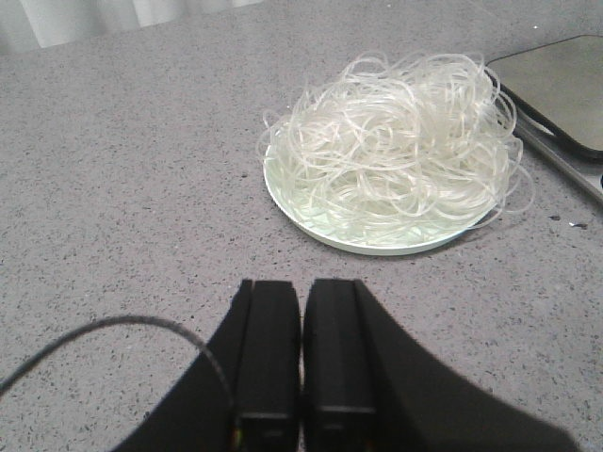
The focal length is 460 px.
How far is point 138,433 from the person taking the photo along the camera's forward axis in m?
0.07

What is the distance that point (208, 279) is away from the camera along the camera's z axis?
0.32 meters

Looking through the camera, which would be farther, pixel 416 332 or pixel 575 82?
pixel 575 82

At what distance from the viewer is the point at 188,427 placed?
0.07m

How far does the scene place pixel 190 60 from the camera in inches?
21.48

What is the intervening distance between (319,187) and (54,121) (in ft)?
1.04

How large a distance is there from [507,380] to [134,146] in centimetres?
35.8

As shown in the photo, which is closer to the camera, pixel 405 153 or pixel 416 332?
pixel 416 332

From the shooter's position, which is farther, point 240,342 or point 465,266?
point 465,266

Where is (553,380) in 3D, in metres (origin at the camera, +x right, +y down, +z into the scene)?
(0.139, 0.097, 0.257)

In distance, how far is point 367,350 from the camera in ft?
0.29

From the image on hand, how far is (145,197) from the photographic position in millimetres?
385

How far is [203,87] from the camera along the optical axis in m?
0.50

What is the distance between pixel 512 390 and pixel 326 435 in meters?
0.22

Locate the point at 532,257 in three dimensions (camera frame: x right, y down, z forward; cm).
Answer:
(15.6, 3.6, 31.6)

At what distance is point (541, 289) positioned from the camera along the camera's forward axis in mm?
298

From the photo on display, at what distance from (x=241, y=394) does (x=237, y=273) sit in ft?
0.81

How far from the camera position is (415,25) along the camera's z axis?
569 mm

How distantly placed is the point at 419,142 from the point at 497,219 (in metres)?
0.09

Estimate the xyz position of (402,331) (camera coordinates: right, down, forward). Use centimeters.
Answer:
(2.0, 2.5, 9.0)

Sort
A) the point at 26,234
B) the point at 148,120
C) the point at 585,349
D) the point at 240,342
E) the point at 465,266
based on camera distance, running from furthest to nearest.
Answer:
1. the point at 148,120
2. the point at 26,234
3. the point at 465,266
4. the point at 585,349
5. the point at 240,342

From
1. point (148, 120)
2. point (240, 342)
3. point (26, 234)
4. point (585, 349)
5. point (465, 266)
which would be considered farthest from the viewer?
point (148, 120)

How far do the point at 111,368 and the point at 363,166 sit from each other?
0.20m
